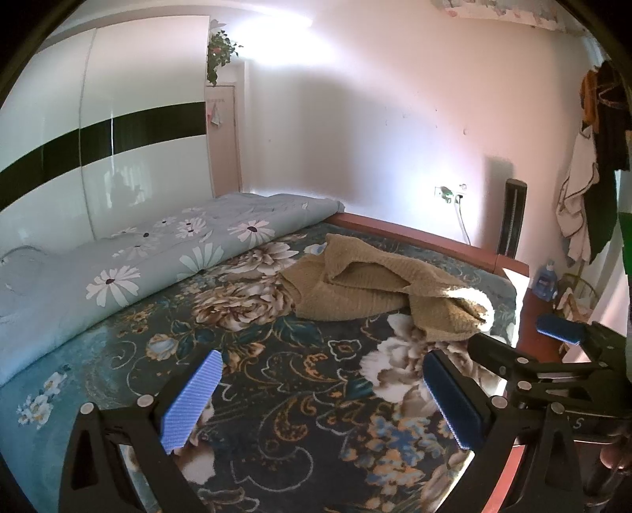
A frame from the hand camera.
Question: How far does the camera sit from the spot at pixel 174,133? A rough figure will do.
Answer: Roughly 1.3 metres.

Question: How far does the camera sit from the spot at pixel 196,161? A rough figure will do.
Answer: Roughly 1.5 metres.

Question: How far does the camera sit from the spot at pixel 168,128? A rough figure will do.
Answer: Roughly 1.3 metres.

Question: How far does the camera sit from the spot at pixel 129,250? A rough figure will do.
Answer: Roughly 0.7 metres.

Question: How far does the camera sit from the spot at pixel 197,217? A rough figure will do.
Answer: Roughly 1.0 metres.

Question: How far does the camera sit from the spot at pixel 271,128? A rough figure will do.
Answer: Roughly 2.5 metres.

